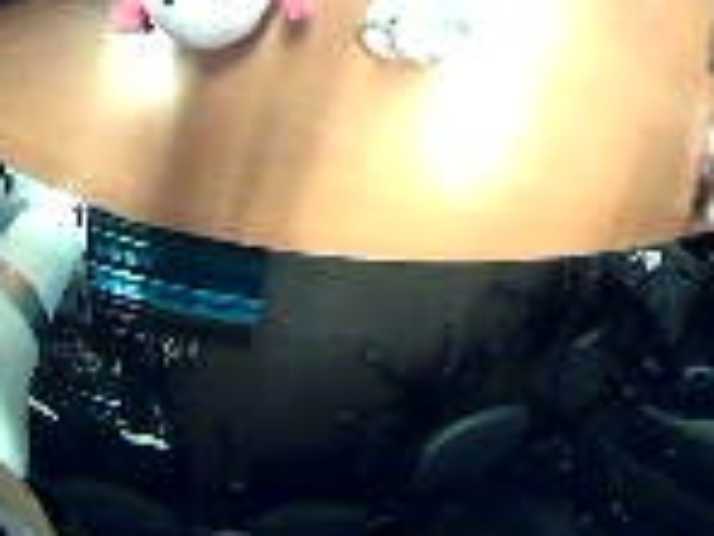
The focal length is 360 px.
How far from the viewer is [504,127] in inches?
18.56

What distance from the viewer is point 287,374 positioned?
170.3 cm

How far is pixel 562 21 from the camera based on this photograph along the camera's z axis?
397 mm

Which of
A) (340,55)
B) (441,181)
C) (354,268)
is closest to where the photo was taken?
(340,55)

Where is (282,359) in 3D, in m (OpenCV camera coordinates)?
(-0.318, 0.392, 1.650)

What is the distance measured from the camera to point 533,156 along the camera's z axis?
0.518 meters

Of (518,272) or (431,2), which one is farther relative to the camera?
(518,272)

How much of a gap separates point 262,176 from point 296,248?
101mm

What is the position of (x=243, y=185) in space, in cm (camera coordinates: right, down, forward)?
(-12.8, -8.1, 41.1)

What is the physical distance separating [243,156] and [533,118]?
418 mm

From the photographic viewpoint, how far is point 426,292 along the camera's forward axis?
1.705 metres

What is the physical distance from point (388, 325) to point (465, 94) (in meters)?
1.397

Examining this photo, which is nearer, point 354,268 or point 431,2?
point 431,2

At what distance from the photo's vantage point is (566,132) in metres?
0.517

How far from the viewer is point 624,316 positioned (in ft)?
5.385

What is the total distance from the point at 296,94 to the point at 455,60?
0.207 meters

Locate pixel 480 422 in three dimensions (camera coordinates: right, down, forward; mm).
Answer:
(407, 613, 1381)

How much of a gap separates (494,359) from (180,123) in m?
2.193

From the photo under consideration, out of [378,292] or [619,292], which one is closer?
[378,292]

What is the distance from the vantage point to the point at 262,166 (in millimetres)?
405

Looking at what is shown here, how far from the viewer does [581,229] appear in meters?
0.661

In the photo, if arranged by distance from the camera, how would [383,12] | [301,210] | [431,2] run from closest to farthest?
[431,2] → [383,12] → [301,210]

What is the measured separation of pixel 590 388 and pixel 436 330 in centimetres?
89.9
